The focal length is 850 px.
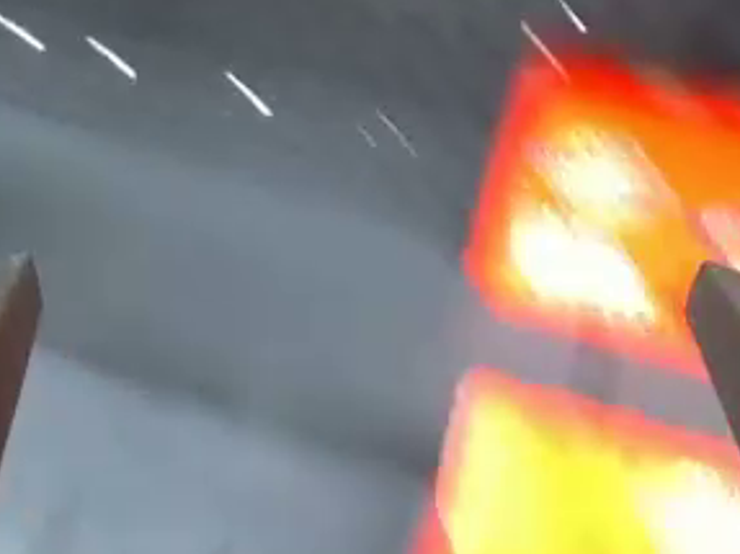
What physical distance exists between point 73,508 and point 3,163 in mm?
212

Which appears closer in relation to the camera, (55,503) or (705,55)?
(55,503)

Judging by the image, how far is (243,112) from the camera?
0.420 meters

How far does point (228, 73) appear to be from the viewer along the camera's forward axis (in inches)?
16.22

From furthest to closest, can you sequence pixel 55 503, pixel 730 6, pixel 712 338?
pixel 730 6, pixel 55 503, pixel 712 338

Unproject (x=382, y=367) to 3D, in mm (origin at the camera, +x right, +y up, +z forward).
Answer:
(5, -38, 352)

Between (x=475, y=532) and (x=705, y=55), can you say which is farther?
(x=705, y=55)

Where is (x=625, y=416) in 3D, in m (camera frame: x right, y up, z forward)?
(0.104, -0.058, 0.350)

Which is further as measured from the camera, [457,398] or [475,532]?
[457,398]

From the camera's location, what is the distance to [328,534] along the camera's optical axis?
289mm

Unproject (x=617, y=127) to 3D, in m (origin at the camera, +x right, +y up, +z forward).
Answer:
(0.096, 0.059, 0.340)

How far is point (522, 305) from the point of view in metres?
0.387

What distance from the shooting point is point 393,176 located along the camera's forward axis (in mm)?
413

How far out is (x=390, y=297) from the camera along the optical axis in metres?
0.381

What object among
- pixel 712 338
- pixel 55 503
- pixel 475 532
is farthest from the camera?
pixel 55 503

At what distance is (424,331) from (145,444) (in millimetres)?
130

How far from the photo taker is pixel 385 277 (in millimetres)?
390

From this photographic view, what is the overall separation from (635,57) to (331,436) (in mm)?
206

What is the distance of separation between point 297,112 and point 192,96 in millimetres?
57

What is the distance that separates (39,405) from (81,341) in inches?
1.41

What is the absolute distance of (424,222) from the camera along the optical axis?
0.413m

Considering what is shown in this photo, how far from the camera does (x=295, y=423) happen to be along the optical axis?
0.324 metres

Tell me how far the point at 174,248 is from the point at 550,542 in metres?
0.250
